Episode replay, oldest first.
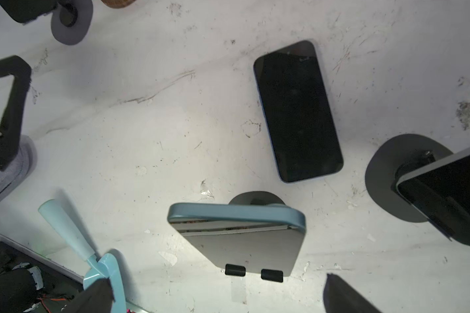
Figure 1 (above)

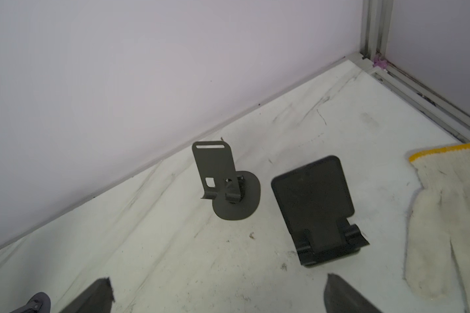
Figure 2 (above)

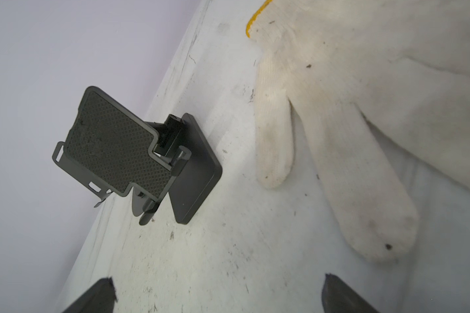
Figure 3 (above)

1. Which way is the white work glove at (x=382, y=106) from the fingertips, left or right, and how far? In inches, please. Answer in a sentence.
It comes to 3.3 in to the right.
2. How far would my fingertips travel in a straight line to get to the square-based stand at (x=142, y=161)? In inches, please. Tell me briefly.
About 4.8 in straight-line.
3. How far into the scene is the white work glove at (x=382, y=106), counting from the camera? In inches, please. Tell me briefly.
Depth: 4.3 in.
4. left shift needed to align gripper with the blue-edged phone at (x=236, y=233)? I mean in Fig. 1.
No.
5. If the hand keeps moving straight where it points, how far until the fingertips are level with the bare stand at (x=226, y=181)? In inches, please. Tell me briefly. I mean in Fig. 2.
8.0 in in the pointing direction.
